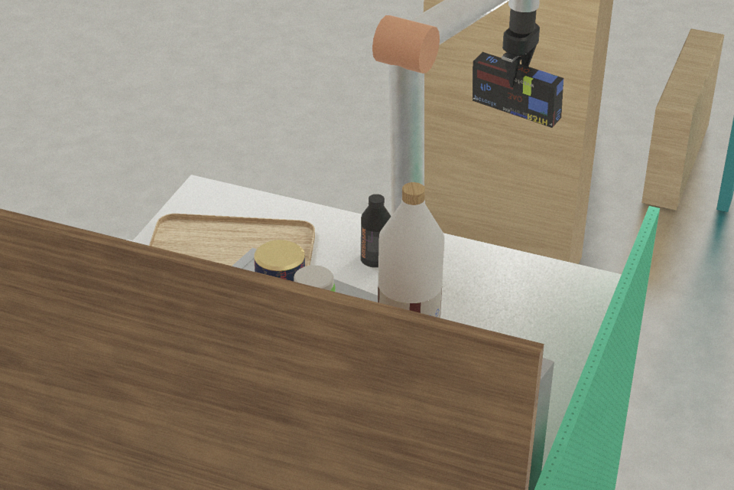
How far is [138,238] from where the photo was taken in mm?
2850

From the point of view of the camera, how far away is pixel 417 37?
86.92 inches

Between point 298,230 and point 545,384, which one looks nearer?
point 545,384

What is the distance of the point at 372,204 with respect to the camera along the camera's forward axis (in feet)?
8.914

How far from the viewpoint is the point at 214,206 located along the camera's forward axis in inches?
115.86

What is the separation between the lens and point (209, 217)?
2892mm

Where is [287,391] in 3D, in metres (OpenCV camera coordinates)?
(-0.105, 0.194, 1.935)

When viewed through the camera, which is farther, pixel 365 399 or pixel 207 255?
pixel 207 255

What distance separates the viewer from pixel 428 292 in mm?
1965

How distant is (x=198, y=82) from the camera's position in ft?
16.356

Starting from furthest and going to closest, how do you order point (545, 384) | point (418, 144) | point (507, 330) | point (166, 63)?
point (166, 63) → point (507, 330) → point (418, 144) → point (545, 384)

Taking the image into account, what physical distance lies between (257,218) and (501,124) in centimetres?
113.4

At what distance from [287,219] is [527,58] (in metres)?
0.562

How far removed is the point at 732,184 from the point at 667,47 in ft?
3.426

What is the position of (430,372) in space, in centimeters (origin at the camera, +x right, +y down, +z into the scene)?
(8.0, 15.9, 182.2)

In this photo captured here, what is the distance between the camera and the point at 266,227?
113.38 inches

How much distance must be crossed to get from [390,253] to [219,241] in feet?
3.155

